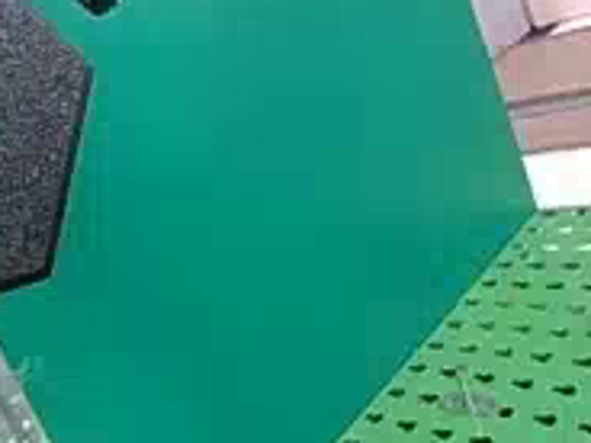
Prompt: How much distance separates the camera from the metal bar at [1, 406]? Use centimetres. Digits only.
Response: 28.8

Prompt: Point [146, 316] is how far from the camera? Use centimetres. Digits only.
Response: 68.6

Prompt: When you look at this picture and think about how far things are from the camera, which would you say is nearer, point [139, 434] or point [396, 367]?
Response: point [139, 434]

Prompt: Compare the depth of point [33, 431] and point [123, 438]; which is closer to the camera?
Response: point [33, 431]

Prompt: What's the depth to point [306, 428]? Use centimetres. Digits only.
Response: 82.1

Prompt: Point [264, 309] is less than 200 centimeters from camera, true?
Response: Yes.

